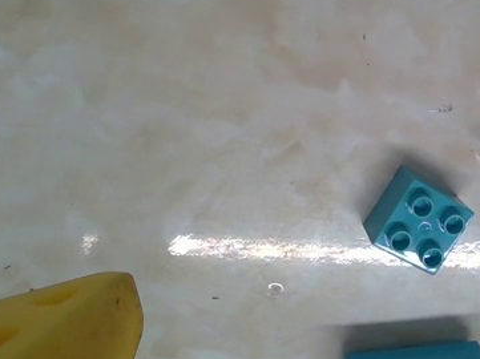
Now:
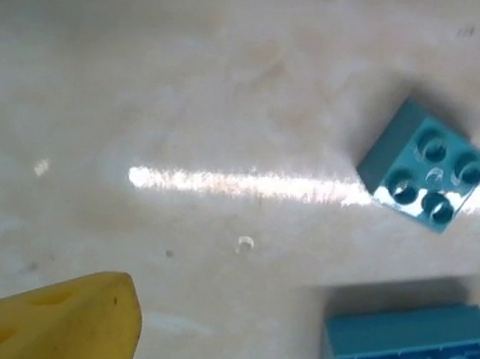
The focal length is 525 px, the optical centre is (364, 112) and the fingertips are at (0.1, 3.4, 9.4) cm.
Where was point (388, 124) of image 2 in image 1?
[387, 186]
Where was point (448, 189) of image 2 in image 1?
[437, 237]
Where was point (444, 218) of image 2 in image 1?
[434, 262]
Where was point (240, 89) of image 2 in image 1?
[268, 163]
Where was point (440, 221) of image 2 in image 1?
[431, 264]
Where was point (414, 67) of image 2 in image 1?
[405, 139]
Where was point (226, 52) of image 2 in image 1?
[256, 135]
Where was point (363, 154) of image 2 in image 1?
[368, 211]
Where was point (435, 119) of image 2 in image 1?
[421, 180]
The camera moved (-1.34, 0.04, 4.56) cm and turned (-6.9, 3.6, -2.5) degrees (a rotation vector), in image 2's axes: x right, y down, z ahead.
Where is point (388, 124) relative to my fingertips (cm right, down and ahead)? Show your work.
In image 1: (387, 186)
Lens distortion: small
Corrected for the turn = (387, 186) rotated by (6.9, -3.6, 2.5) degrees = (352, 122)
Shift in x = 352 - 388 = -36 px
Pixels from centre = 352 - 364 = -12 px
Depth = (focal length * move right - pixels from centre * move ahead) / shift = (525 * (-1.34) - (-12) * 4.56) / (-36) = (-703.5 - (-54.72)) / (-36) = -648.78 / (-36) = 18.0 cm
Right of the camera = (x - centre x) * depth / focal length = (388 - 364) * 18.0 / 525 = 0.8 cm
Down from the camera = (y - centre y) * depth / focal length = (124 - 112) * 18.0 / 525 = 0.4 cm
From the fingertips = (right, down, depth) - fingertips = (0.8, 0.4, 18.0) - (0.1, 3.4, 9.4) = (0.7, -3.0, 8.6) cm
Between the fingers? no
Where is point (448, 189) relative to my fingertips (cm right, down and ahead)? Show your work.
In image 1: (437, 237)
Lens distortion: small
Corrected for the turn = (437, 237) rotated by (6.9, -3.6, 2.5) degrees = (398, 173)
Shift in x = 398 - 448 = -50 px
Pixels from centre = 398 - 364 = 34 px
Depth = (focal length * move right - pixels from centre * move ahead) / shift = (525 * (-1.34) - 34 * 4.56) / (-50) = (-703.5 - 155.04) / (-50) = -858.54 / (-50) = 17.2 cm
Right of the camera = (x - centre x) * depth / focal length = (448 - 364) * 17.2 / 525 = 2.8 cm
Down from the camera = (y - centre y) * depth / focal length = (189 - 112) * 17.2 / 525 = 2.5 cm
From the fingertips = (right, down, depth) - fingertips = (2.8, 2.5, 17.2) - (0.1, 3.4, 9.4) = (2.7, -0.9, 7.8) cm
Between the fingers? no
